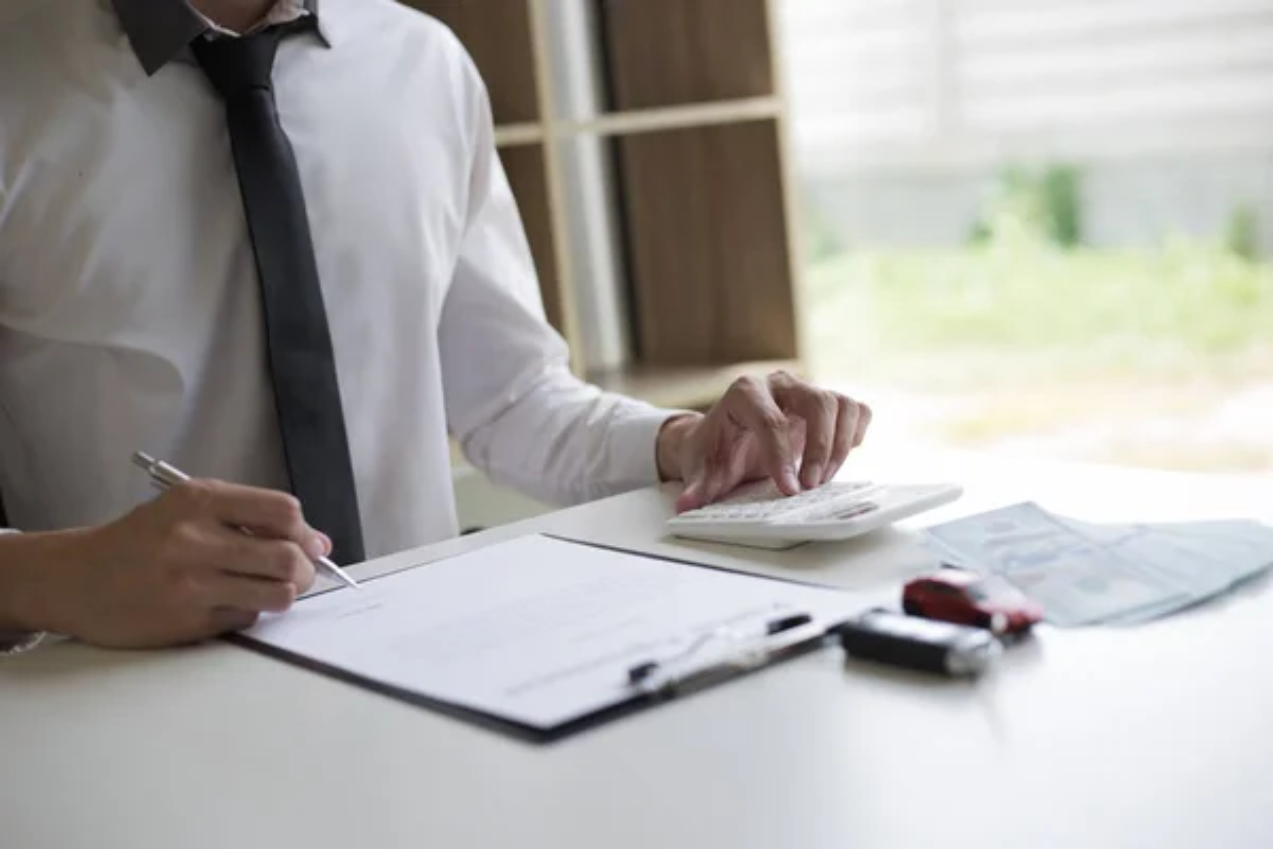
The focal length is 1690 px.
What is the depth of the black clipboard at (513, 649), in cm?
86.3
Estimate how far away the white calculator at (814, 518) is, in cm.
116.2
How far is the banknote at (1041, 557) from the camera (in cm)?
101.2
